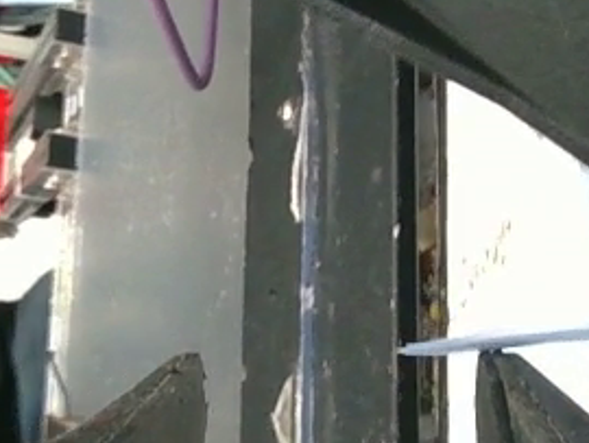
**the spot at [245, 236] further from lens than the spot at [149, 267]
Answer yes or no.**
No

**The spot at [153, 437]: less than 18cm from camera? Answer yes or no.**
Yes

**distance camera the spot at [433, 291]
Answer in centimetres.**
About 27.6cm from the camera.

